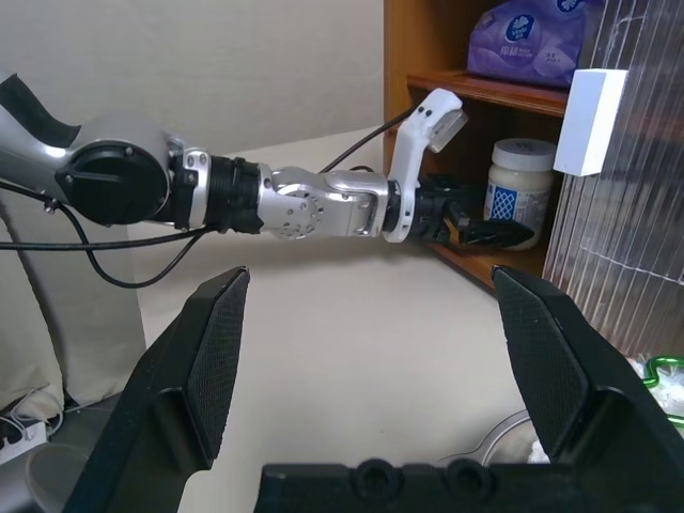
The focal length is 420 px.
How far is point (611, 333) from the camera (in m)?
0.248
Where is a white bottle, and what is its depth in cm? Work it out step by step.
Position in the image: (521, 175)
Edge pixels: (487, 187), (547, 199)
Size in the image = sqrt((547 - 487)**2 + (199 - 187)**2) = 61 px
Actual size ~ 4.6 cm
Distance = focal length * actual size / size in the image = 420 * 4.6 / 61 = 31.7 cm
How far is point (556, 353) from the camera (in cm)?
7.6
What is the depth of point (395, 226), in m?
0.350
